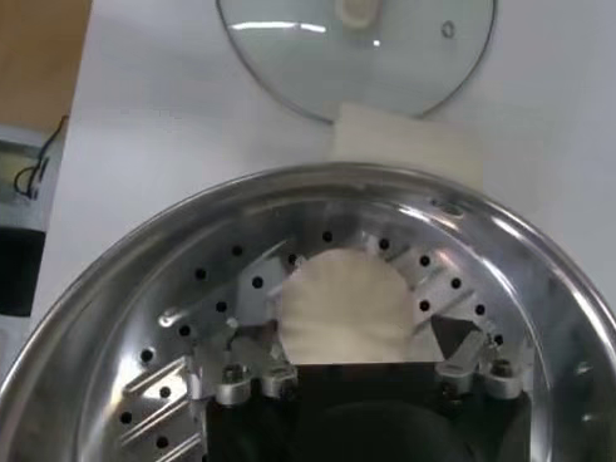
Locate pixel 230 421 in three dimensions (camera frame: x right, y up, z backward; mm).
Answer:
(-26, -64, -140)

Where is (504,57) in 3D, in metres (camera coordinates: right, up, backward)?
(0.208, 0.183, -0.420)

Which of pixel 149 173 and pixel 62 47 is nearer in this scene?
pixel 149 173

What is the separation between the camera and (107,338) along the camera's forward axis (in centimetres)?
22.5

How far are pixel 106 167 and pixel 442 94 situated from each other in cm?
33.5

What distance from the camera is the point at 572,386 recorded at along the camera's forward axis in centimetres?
21.0

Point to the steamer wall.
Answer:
(318,188)

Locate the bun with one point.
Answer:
[344, 305]

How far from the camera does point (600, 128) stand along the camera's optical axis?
417 mm

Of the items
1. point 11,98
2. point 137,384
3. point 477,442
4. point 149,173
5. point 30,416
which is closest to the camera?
point 477,442

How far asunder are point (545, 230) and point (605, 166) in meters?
0.10

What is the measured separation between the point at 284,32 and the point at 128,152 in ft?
0.62

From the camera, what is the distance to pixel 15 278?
826 millimetres

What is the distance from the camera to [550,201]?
1.348 feet

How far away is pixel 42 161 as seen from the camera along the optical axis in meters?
0.93

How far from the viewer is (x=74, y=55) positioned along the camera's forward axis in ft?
3.82

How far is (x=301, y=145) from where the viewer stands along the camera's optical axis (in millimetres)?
409

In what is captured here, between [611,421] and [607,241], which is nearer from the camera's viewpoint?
[611,421]

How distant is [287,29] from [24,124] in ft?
3.37
